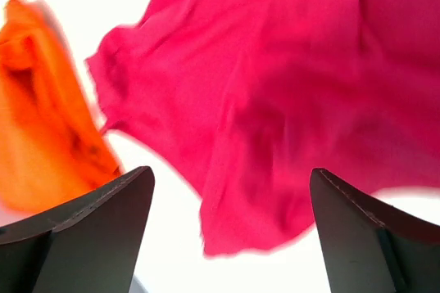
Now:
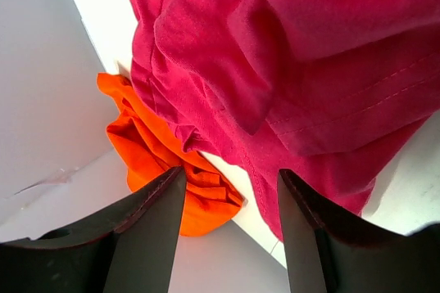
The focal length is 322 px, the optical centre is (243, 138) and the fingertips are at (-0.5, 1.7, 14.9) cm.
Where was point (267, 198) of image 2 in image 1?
[220, 202]
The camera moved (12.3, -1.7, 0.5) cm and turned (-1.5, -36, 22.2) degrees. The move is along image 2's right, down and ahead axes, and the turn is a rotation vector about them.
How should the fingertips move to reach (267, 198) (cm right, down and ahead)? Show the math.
Same point in image 1: (220, 202)
Lens distortion: small
Corrected for the turn = (220, 202) rotated by (1.5, 36, -22.2) degrees = (470, 165)
Disparity in x = 470 - 267 = 203 px
Pixels from centre = 470 - 243 = 227 px
Depth = (focal length * move right - pixels from centre * move ahead) / disparity = (322 * 12.3 - 227 * 0.5) / 203 = (3960.6 - 113.5) / 203 = 3847.1 / 203 = 19.0 cm
Right of the camera = (x - centre x) * depth / focal length = (267 - 243) * 19.0 / 322 = 1.4 cm
Down from the camera = (y - centre y) * depth / focal length = (198 - 138) * 19.0 / 322 = 3.5 cm
From the fingertips = (right, down, depth) - fingertips = (1.4, 3.5, 19.0) - (-0.5, 1.7, 14.9) = (1.9, 1.8, 4.1) cm
Would the fingertips close on that exact spot? no
